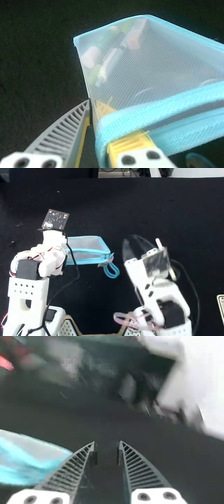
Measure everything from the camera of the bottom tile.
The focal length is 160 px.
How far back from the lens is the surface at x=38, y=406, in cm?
The depth is 44.4 centimetres.
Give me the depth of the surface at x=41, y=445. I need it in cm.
34.4 centimetres from the camera.
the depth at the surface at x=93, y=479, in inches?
12.2 inches or so.
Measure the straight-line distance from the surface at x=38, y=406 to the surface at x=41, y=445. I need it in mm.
Around 144 millimetres.
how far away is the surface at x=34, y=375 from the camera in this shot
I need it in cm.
Roughly 56.2 centimetres.
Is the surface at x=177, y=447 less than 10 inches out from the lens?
No
